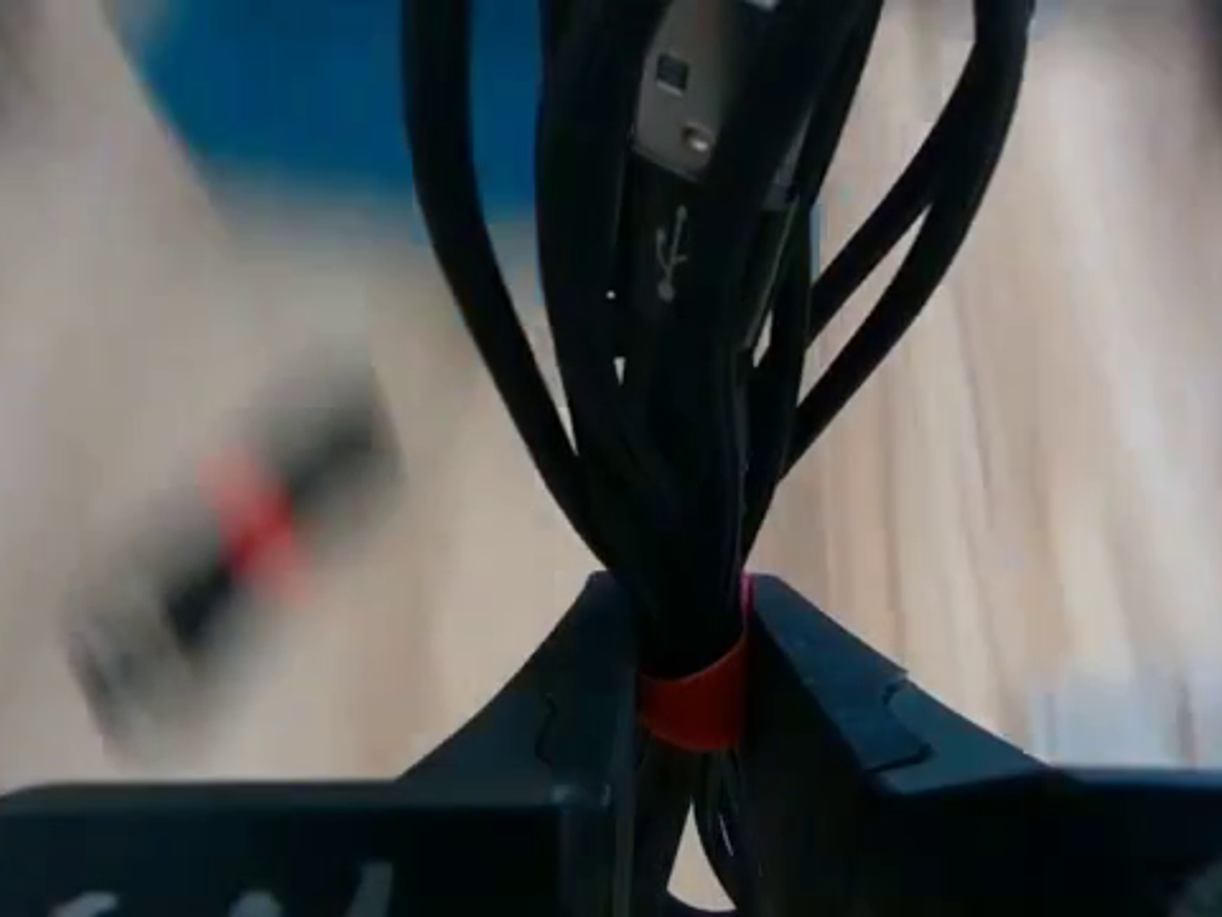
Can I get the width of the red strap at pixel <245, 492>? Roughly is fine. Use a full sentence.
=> From the image, the width of the red strap at pixel <245, 492> is estimated at 2 centimeters.
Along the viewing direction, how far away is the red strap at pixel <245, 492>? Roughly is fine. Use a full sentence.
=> The z-distance from the camera to the red strap at pixel <245, 492> is 30 centimeters.
